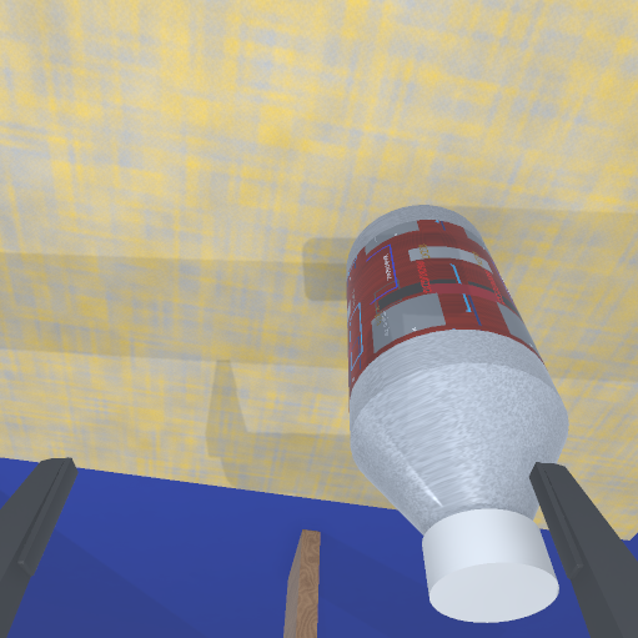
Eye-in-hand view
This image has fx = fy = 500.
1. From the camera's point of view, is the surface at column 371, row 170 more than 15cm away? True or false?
true
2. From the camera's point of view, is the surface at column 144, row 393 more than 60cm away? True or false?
false
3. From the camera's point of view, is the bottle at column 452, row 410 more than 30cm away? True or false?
false
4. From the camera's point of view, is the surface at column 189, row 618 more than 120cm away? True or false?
true
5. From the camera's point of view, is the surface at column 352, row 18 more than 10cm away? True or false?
true
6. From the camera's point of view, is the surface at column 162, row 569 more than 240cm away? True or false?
false
